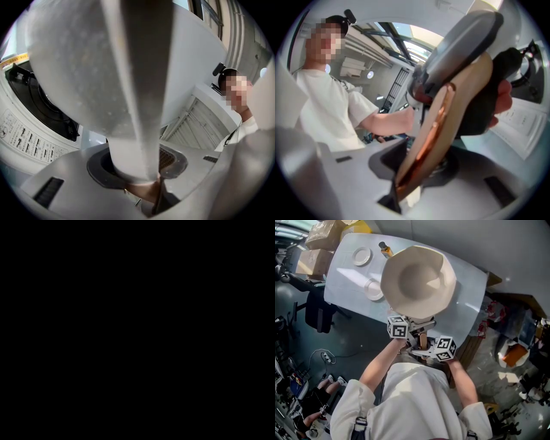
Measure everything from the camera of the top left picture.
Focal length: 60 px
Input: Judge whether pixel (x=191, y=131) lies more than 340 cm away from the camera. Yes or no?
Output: no
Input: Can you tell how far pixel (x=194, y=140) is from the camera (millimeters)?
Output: around 1481 mm
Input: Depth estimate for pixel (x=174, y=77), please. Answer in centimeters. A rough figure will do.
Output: around 76 cm
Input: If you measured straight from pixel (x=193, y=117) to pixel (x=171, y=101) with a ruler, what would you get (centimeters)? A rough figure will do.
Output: around 108 cm
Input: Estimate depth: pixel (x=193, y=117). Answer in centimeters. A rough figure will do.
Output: around 147 cm
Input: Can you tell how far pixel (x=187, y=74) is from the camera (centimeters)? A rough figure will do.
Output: around 79 cm
